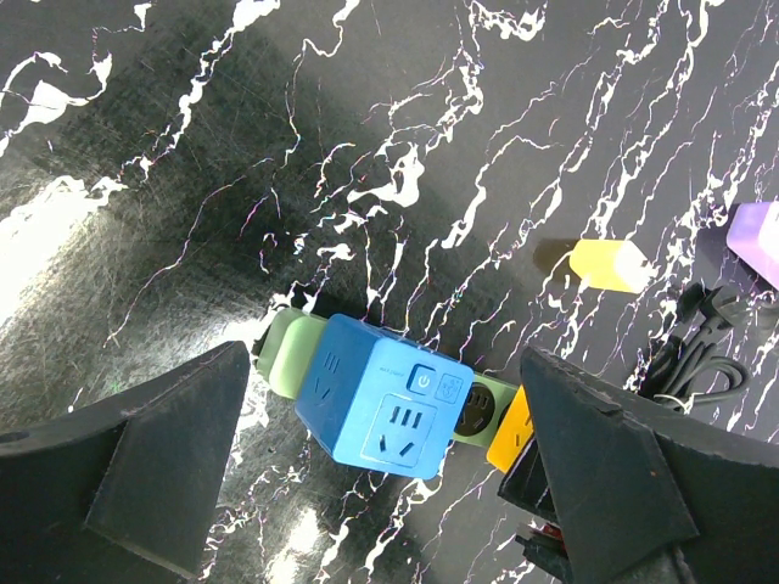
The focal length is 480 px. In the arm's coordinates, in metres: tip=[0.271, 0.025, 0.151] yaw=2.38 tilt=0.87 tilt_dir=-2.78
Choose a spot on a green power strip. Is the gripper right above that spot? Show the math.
Green power strip: pixel (296, 331)
Where the gripper would land: (273, 305)
Gap right in the picture ≈ 0.005 m
Gap up in the picture ≈ -0.011 m
Picture right, in the arm's axes = (cos(yaw), sin(yaw)) = (cos(2.38), sin(2.38)) = (-0.724, 0.690)
Picture up, in the arm's axes = (-sin(yaw), cos(yaw)) = (-0.690, -0.724)
Move = gap right · picture right + gap up · picture up = 0.005 · (-0.724, 0.690) + (-0.011) · (-0.690, -0.724) = (0.004, 0.011) m
Target = tip + move = (0.271, 0.025) + (0.004, 0.011) = (0.275, 0.036) m
Length of the move = √(0.004² + 0.011²) = 0.012 m
Lined up (within 0.02 m)? 0.012 < 0.02, so yes
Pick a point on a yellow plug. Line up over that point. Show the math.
Yellow plug: pixel (515, 431)
Where the gripper would land: (273, 305)
Gap right in the picture ≈ 0.139 m
Gap up in the picture ≈ -0.080 m
Picture right, in the arm's axes = (cos(yaw), sin(yaw)) = (cos(2.38), sin(2.38)) = (-0.724, 0.690)
Picture up, in the arm's axes = (-sin(yaw), cos(yaw)) = (-0.690, -0.724)
Move = gap right · picture right + gap up · picture up = 0.139 · (-0.724, 0.690) + (-0.080) · (-0.690, -0.724) = (-0.045, 0.154) m
Target = tip + move = (0.271, 0.025) + (-0.045, 0.154) = (0.226, 0.179) m
Length of the move = √((-0.045)² + 0.154²) = 0.160 m
Lined up before the move (within 0.02 m)? 0.160 ≥ 0.02, so no
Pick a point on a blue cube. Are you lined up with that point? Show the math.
Blue cube: pixel (382, 398)
Where the gripper would land: (273, 305)
Gap right in the picture ≈ 0.026 m
Gap up in the picture ≈ -0.032 m
Picture right, in the arm's axes = (cos(yaw), sin(yaw)) = (cos(2.38), sin(2.38)) = (-0.724, 0.690)
Picture up, in the arm's axes = (-sin(yaw), cos(yaw)) = (-0.690, -0.724)
Move = gap right · picture right + gap up · picture up = 0.026 · (-0.724, 0.690) + (-0.032) · (-0.690, -0.724) = (0.003, 0.041) m
Target = tip + move = (0.271, 0.025) + (0.003, 0.041) = (0.274, 0.066) m
Length of the move = √(0.003² + 0.041²) = 0.041 m
Lined up (within 0.02 m)? 0.041 ≥ 0.02, so no
